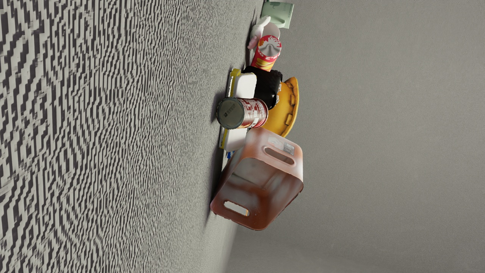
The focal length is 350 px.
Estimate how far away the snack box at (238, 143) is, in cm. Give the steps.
Edges: (228, 130), (228, 159)
Actual size ≈ 10.1 cm
Size in the image = 159 - 130 = 29 px
Depth = focal length * actual size / size in the image = 350 * 10.1 / 29 = 121.9 cm
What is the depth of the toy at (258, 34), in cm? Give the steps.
Edges: (266, 15), (248, 49)
Actual size ≈ 11.3 cm
Size in the image = sqrt((266 - 248)^2 + (49 - 15)^2) = 38 px
Depth = focal length * actual size / size in the image = 350 * 11.3 / 38 = 104.1 cm
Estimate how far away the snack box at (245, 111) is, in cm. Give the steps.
Edges: (216, 113), (268, 113)
Actual size ≈ 11.5 cm
Size in the image = 268 - 216 = 52 px
Depth = focal length * actual size / size in the image = 350 * 11.5 / 52 = 77.4 cm
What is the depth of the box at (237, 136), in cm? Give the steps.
Edges: (239, 69), (226, 151)
Actual size ≈ 20.6 cm
Size in the image = sqrt((239 - 226)^2 + (151 - 69)^2) = 83 px
Depth = focal length * actual size / size in the image = 350 * 20.6 / 83 = 86.9 cm
